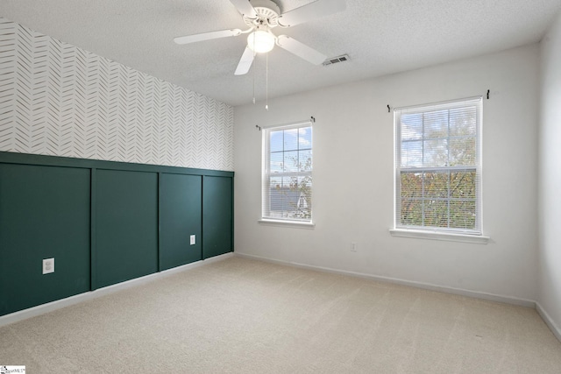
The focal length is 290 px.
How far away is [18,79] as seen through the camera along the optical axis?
2.49 m

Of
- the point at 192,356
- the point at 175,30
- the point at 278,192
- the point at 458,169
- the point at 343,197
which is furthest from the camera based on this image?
the point at 278,192

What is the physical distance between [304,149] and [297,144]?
0.14 m

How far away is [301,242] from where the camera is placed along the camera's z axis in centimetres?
414

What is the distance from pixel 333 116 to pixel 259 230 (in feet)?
6.82

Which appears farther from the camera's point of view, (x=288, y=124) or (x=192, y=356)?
(x=288, y=124)

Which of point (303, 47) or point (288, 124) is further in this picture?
point (288, 124)

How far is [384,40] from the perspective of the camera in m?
2.69

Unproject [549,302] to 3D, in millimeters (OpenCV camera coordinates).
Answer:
(2270, 977, 2410)

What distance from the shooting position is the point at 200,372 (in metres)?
1.77

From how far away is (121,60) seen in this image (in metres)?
3.16

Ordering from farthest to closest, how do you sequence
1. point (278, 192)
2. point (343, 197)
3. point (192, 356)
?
point (278, 192) > point (343, 197) > point (192, 356)

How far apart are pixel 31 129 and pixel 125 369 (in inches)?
88.0

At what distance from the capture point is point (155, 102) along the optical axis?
144 inches

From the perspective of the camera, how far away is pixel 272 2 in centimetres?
206

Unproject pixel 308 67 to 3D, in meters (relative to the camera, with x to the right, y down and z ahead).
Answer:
(0.32, -1.38, 3.28)

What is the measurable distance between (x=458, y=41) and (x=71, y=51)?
12.3 feet

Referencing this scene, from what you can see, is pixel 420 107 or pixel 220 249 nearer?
pixel 420 107

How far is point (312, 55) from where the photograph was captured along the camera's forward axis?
231cm

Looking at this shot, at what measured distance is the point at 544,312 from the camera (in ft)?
8.13

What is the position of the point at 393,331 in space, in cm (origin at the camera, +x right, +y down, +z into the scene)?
(90, 116, 228)

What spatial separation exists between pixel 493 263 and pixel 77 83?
4588 mm

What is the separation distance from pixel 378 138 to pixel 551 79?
5.21 ft
